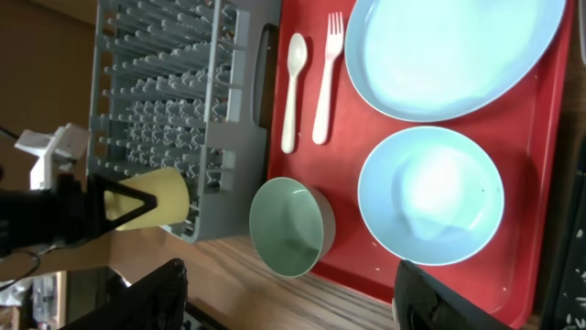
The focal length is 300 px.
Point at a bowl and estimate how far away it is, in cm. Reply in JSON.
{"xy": [432, 192], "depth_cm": 29.2}
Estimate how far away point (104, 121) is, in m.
0.71
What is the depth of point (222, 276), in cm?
51.5
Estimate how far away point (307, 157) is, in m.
0.40
